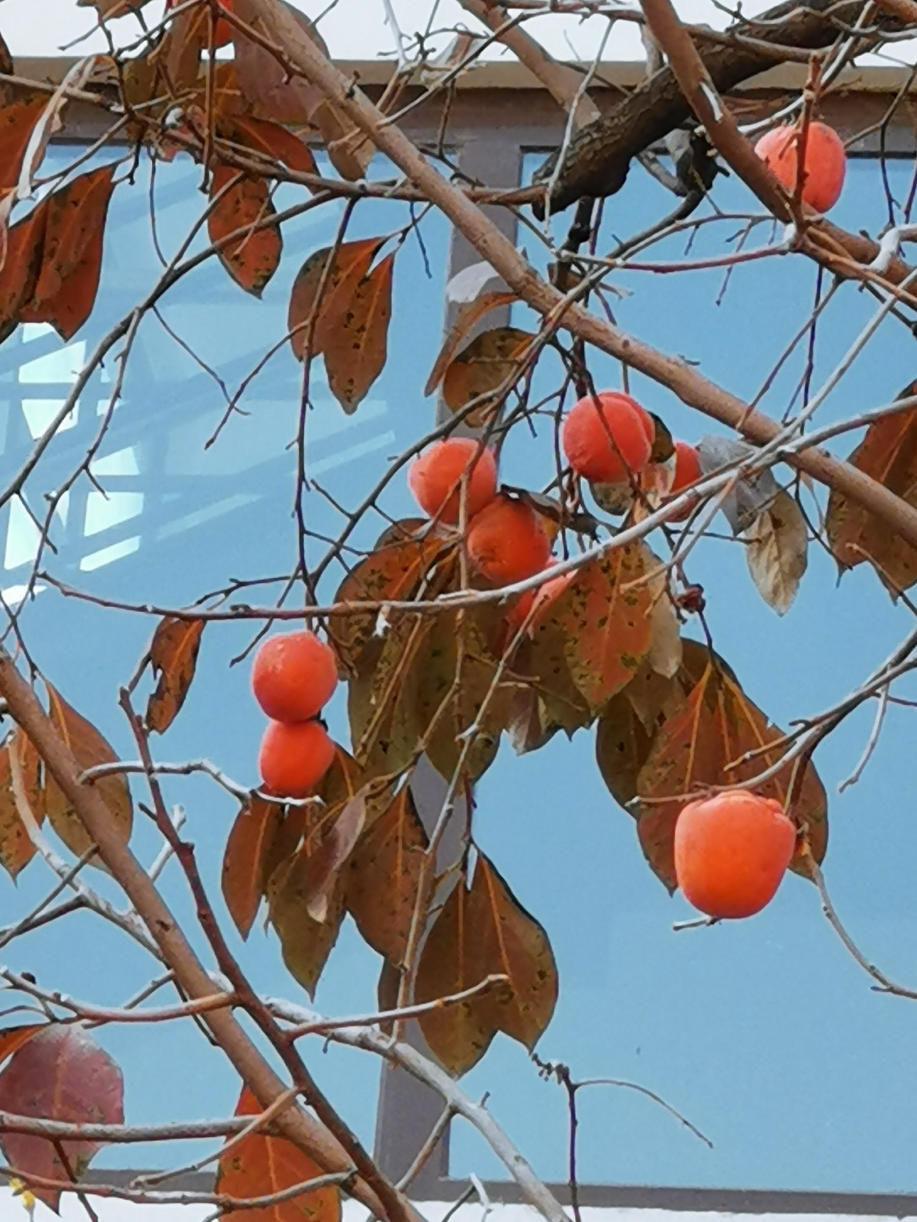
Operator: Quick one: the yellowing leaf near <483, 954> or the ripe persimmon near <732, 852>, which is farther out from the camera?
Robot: yellowing leaf
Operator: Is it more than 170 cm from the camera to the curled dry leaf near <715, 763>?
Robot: no
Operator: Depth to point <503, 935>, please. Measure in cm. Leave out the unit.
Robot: 137
